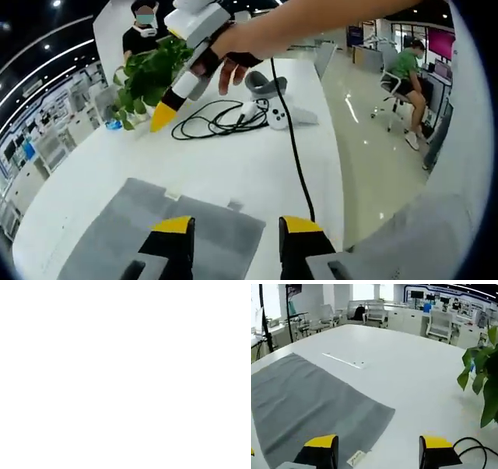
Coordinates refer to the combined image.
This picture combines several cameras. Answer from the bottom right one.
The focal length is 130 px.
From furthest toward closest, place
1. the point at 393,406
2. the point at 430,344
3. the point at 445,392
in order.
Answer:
the point at 430,344 → the point at 445,392 → the point at 393,406

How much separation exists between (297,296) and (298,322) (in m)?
2.58

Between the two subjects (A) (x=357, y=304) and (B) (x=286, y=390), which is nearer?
(B) (x=286, y=390)

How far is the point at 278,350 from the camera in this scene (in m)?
0.76

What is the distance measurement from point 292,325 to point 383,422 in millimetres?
2524

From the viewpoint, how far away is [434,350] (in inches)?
27.06

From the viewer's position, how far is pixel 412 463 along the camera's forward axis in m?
0.21

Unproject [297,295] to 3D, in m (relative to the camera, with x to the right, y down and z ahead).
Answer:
(-2.768, -2.916, 3.379)

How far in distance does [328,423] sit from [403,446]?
0.19m

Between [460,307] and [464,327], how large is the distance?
3916 mm

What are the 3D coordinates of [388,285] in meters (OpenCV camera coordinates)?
(0.769, -5.258, 6.123)

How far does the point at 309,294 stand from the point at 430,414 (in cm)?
534.9

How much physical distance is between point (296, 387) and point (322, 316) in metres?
3.55

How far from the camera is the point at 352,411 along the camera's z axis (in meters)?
0.34

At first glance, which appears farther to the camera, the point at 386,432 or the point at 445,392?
the point at 445,392

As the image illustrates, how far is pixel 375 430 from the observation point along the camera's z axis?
0.938 feet

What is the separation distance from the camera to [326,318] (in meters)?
3.22

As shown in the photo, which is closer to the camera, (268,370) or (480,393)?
(480,393)

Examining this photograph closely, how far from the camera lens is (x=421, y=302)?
4.83 metres

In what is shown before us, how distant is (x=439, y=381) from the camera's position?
0.44 m

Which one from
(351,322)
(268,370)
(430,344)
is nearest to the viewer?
(268,370)

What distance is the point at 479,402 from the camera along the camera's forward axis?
1.095 ft

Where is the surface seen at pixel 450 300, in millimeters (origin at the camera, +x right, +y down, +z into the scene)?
(3312, -3395, 4284)
